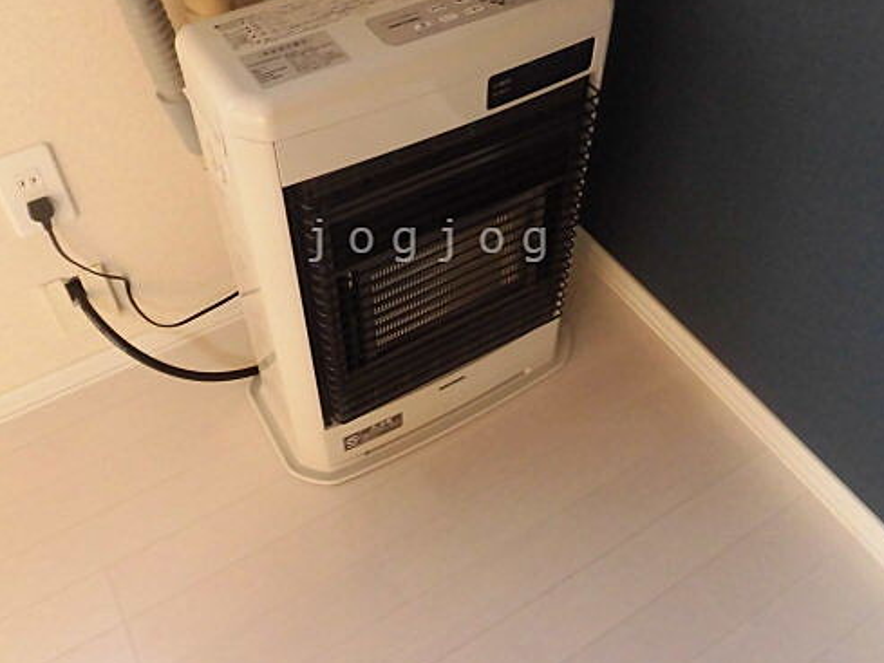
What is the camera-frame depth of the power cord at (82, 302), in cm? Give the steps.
Edges: (26, 203), (259, 374)
Actual span across the line of sight ≈ 39.0 cm
Apparent span = √((259 − 26)² + (374 − 203)²) = 289 px
Focal length ≈ 800 px
Distance from the camera = focal length × actual span ÷ apparent span = 800 × 39.0 ÷ 289 = 108.0 cm
